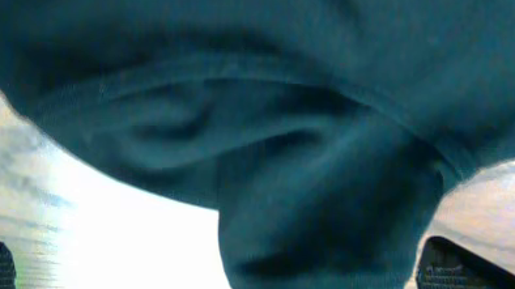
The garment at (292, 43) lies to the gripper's right.
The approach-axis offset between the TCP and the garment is 8.0 centimeters.
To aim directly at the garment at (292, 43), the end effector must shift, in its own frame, up.
